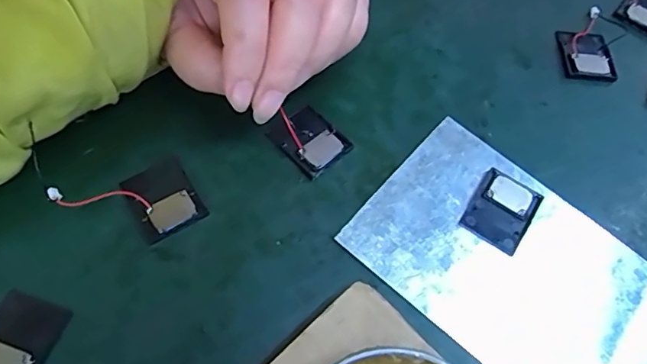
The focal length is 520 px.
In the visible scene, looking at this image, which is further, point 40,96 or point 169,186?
point 169,186

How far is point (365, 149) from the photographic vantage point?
0.23 metres

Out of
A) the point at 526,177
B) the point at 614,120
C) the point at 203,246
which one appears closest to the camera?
the point at 203,246

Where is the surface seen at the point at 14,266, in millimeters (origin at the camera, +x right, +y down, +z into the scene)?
(-115, 31, 190)

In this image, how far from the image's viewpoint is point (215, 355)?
7.11 inches

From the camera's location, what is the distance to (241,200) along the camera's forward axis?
0.689 ft

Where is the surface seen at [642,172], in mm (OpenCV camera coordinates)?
(142, -4, 231)

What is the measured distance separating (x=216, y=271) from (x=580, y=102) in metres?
0.19

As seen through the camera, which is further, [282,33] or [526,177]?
[526,177]

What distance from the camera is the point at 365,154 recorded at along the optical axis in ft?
0.74

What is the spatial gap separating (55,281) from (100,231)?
0.077 ft

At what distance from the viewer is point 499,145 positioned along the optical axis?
0.23m

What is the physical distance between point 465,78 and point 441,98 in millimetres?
20

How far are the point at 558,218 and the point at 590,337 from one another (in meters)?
0.05

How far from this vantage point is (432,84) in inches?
9.67

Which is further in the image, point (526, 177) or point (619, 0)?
point (619, 0)

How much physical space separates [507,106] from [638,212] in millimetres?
72

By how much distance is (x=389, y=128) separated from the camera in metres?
0.23

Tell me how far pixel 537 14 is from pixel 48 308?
0.877 ft

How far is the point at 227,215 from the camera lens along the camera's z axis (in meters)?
0.21

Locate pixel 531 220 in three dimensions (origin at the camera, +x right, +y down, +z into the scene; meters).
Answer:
(0.085, 0.016, 0.212)

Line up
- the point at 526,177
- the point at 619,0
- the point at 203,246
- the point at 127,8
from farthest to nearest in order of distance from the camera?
1. the point at 619,0
2. the point at 526,177
3. the point at 203,246
4. the point at 127,8

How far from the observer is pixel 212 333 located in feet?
0.61
